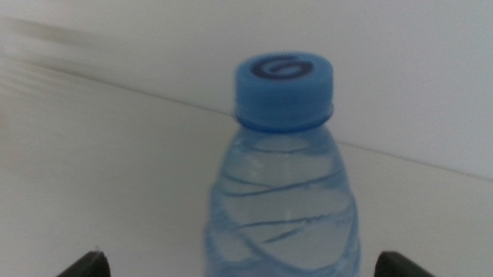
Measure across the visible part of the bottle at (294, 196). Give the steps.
Physical size ~ 11.1 cm
Edges: (211, 196), (352, 196)
Apparent size = 352 - 211 = 141 px
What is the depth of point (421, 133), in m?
0.352
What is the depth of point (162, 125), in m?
0.449
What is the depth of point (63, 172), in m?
0.387
